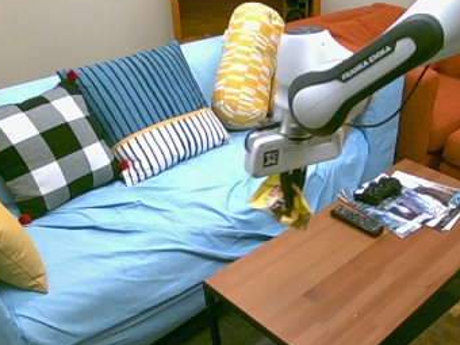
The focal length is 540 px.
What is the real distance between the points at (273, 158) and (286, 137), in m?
0.044
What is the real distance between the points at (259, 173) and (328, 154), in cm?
15.3
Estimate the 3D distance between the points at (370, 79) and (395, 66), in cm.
4.0
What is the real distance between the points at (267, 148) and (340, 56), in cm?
20.0
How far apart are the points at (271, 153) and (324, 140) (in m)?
0.116
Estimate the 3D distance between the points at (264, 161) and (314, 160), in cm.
11.3
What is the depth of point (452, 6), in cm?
69.4
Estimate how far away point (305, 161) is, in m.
1.007
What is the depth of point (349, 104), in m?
0.774
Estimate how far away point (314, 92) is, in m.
0.780
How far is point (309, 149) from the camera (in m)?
0.998
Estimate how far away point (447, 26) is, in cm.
70.1
